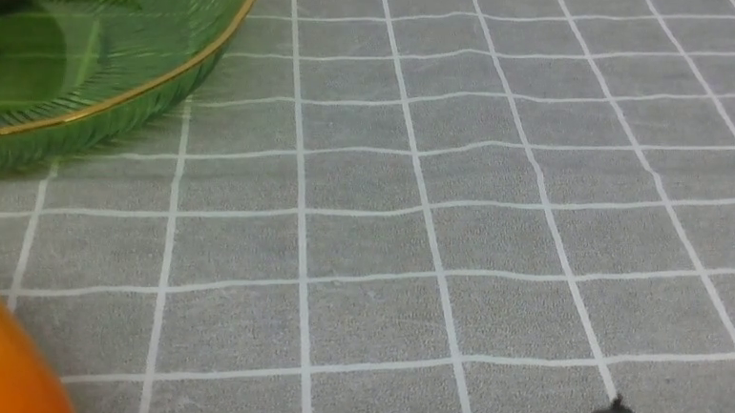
camera to the spot at pixel (x=277, y=102) distance pls
Give it in m. Just the number. 0.401
camera to the spot at pixel (x=68, y=104) distance pls
Give it in m. Just the number. 0.388
camera to the spot at pixel (x=61, y=55) distance pls
Give it in m. Just the number. 0.422
camera to the spot at pixel (x=607, y=130) distance pls
Give it in m. Just the number. 0.398
